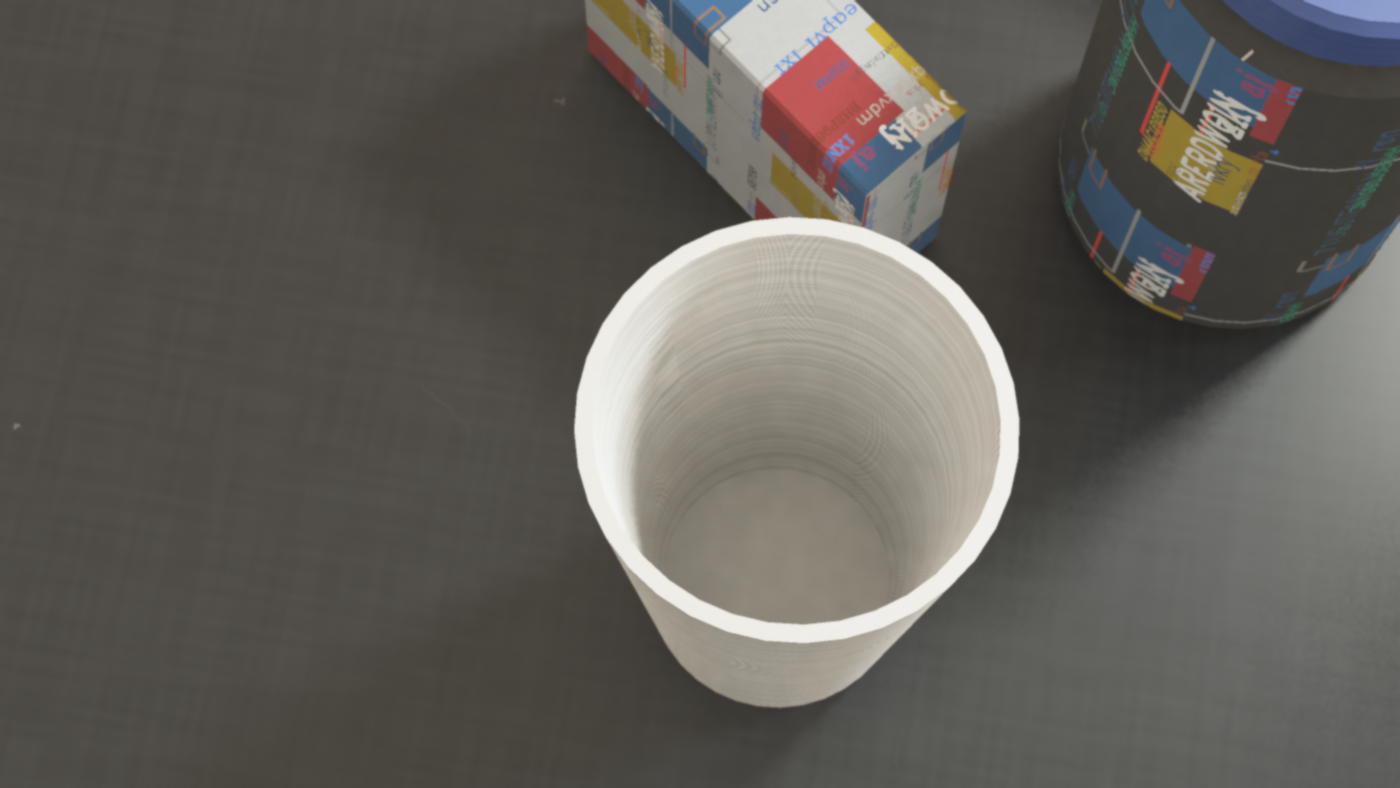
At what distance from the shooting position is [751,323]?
513mm

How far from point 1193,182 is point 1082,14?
0.333 feet

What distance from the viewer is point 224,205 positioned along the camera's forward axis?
603mm

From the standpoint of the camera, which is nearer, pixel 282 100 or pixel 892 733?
pixel 892 733

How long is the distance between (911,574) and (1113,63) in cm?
10.7

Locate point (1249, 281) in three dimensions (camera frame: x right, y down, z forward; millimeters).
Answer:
(112, -23, 562)

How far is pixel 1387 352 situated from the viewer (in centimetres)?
59.4

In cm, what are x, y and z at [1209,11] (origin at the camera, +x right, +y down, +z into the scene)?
(8.8, -6.6, 47.6)

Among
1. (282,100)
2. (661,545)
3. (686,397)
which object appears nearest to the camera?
(686,397)

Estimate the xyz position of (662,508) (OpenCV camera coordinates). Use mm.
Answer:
(-8, 23, 558)

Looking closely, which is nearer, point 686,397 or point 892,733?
point 686,397

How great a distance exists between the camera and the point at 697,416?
541 millimetres

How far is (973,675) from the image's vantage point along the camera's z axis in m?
0.573

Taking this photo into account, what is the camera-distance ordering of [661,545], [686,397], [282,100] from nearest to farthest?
[686,397] → [661,545] → [282,100]

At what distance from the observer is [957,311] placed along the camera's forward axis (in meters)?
0.476

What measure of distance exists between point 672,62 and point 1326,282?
14.3 cm

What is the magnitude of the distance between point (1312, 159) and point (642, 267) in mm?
159

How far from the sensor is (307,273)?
0.599m

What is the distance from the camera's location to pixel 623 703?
570 millimetres

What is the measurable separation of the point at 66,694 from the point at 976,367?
211mm

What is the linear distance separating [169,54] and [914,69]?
17.8cm

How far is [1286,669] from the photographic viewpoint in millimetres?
573

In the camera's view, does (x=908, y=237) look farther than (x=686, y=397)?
Yes
